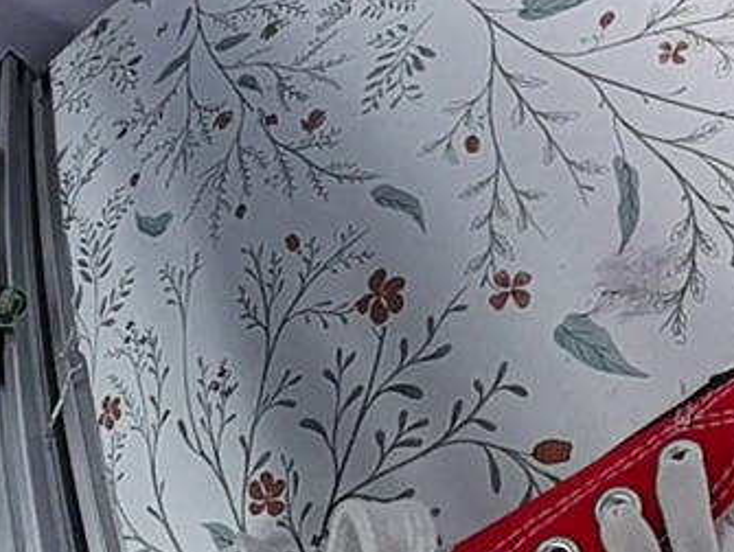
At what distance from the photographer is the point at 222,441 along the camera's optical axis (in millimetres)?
259

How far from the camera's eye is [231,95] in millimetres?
353

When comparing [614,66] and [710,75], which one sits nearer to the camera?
[710,75]

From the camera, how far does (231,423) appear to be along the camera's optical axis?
26.1 centimetres

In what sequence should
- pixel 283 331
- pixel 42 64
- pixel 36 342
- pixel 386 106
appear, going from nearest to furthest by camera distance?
pixel 283 331 → pixel 386 106 → pixel 36 342 → pixel 42 64

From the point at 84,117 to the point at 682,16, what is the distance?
1.108 ft

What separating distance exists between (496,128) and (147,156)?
188mm

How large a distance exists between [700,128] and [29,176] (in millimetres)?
386

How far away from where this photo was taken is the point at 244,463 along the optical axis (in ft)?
0.821

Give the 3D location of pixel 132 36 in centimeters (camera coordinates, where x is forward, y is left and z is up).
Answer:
(44.1, 15.0, 15.0)

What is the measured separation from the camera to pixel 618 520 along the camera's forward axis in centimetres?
13.8

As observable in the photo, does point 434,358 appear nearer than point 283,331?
Yes

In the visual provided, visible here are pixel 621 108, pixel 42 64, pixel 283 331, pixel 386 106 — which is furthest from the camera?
pixel 42 64

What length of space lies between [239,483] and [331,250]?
0.295ft

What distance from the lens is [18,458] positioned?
12.28 inches

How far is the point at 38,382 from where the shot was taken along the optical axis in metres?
0.331

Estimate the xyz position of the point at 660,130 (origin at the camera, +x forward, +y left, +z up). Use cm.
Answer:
(22.8, -9.6, 4.7)

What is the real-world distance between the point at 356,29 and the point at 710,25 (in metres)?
0.160

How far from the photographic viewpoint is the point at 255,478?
244 millimetres

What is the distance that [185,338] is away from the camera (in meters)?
0.291

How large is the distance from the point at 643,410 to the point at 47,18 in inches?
21.46

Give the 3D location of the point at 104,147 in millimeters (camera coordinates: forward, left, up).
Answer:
(393, 146, 69)

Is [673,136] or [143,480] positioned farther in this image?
[143,480]
